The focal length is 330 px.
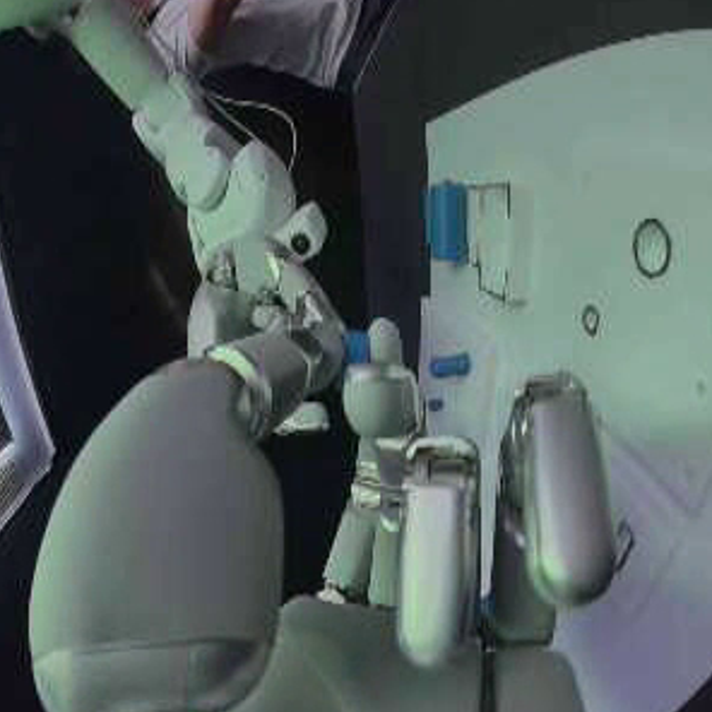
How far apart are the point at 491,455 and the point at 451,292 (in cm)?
13.2

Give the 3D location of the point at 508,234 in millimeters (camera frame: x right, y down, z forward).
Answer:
(101, -65, 199)

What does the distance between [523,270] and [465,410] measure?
122mm

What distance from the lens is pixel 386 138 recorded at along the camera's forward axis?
18.30 inches

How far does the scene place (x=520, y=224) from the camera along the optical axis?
0.20 m

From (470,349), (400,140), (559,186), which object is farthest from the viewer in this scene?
(400,140)

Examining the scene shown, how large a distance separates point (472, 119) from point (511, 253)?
4.36 inches

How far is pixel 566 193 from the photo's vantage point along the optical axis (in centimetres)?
16.0

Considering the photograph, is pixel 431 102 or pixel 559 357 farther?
pixel 431 102

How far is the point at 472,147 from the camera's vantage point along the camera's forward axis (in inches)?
9.77

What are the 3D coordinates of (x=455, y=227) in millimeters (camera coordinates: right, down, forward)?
(86, -88, 267)

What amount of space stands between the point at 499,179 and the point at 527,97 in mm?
55

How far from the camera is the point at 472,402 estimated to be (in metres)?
0.28

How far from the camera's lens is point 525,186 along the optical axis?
19.5 cm

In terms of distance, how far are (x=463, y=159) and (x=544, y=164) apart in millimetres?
104

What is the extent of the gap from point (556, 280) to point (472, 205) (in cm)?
9.6

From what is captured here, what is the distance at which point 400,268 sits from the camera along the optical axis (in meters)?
0.46

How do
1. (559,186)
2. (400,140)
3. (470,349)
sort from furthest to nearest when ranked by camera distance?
(400,140), (470,349), (559,186)

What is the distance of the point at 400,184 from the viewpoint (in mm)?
427

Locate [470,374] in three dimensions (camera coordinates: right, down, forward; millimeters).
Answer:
(101, 11, 280)

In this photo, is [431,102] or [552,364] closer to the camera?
[552,364]

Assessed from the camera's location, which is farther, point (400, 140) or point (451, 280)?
point (400, 140)

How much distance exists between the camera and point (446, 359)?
27.6 cm
